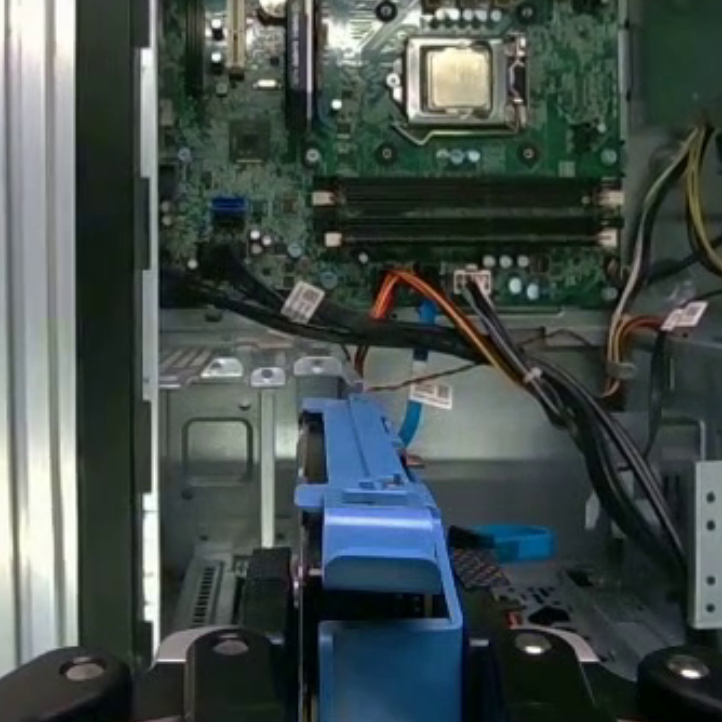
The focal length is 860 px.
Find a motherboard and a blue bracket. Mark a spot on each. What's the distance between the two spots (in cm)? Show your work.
Motherboard: at (390, 52), depth ≈ 45.2 cm
Blue bracket: at (390, 671), depth ≈ 12.1 cm
Gap in the image plane ≈ 17.1 cm
Depth gap = 45.2 - 12.1 = 33.1 cm
Distance = sqrt(gap in the image plane^2 + depth gap^2) = sqrt(17.1^2 + 33.1^2) = 37.3 cm
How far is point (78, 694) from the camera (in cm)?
10.0
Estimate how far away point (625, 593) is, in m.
0.45
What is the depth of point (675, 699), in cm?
10.6
